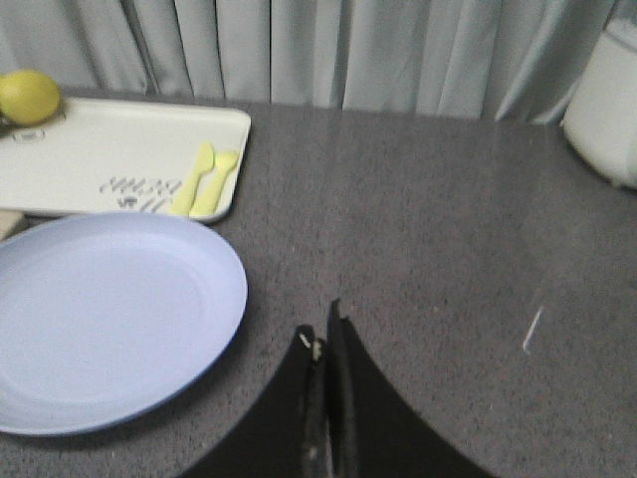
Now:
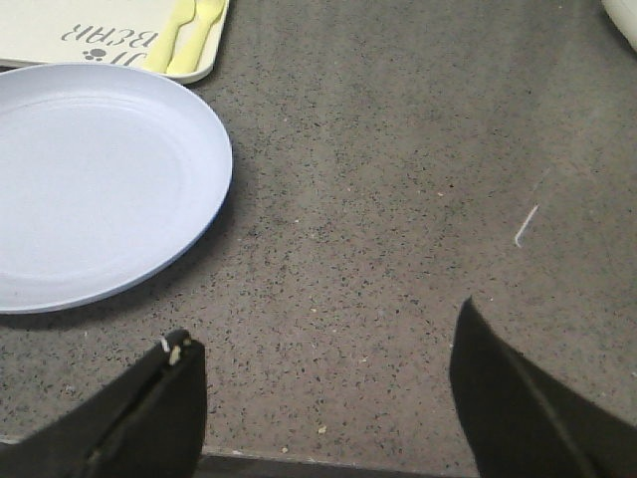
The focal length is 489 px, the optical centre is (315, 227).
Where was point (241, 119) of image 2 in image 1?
[254, 250]
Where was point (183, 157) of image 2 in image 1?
[203, 286]
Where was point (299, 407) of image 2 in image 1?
out of view
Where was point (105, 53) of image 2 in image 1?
[136, 199]
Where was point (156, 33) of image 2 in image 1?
[180, 181]
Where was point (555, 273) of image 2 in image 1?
[550, 380]
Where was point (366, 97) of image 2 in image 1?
[364, 226]
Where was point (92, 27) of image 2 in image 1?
[125, 179]
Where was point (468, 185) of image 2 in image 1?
[460, 300]
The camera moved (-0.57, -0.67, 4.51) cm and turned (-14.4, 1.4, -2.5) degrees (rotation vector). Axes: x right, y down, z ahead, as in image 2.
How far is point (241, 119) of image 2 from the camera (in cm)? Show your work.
Same point in image 1: (254, 250)
Lens distortion: small
Corrected for the turn = (254, 250) rotated by (14.4, -1.4, 2.5) degrees = (242, 123)
Disparity in y = 123 - 119 = 4 px, too small to triangulate
Depth by eye: about 42.2 cm
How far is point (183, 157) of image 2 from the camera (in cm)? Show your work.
Same point in image 1: (203, 286)
Lens distortion: small
Corrected for the turn = (203, 286) rotated by (14.4, -1.4, 2.5) degrees = (190, 157)
Disparity in x = 190 - 183 = 7 px, too small to triangulate
Depth by eye: about 37.8 cm
